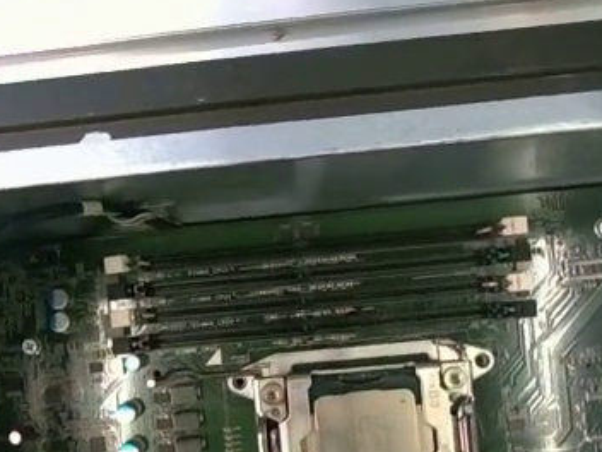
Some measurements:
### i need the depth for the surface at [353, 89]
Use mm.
Around 120 mm.

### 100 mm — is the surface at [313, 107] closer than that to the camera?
no

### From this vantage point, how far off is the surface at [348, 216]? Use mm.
Close to 262 mm.

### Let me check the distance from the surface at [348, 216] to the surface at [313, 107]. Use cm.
~14 cm

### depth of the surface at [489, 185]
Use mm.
It's roughly 252 mm from the lens.

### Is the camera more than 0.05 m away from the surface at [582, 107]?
yes

